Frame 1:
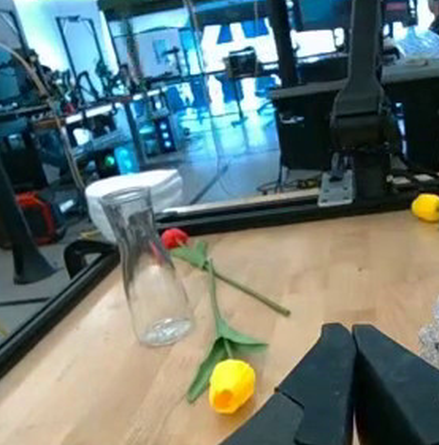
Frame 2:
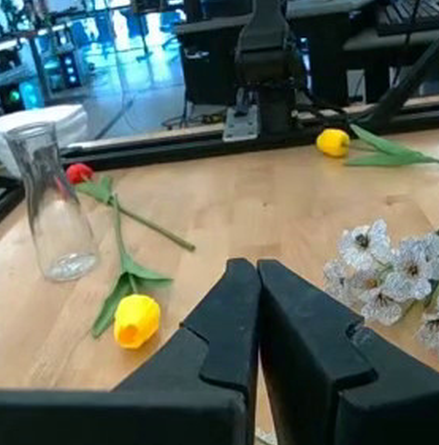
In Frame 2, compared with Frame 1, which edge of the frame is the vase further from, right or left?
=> Right.
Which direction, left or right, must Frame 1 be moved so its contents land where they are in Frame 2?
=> Left.
